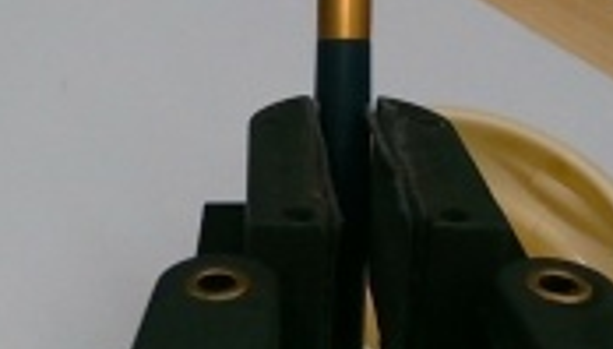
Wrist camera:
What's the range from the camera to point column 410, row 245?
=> 8.0 cm
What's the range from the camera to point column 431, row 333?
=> 7.9 cm
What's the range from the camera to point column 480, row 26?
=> 40.4 cm
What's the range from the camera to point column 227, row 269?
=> 7.3 cm
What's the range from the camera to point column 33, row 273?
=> 27.6 cm
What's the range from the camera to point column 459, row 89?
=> 36.8 cm
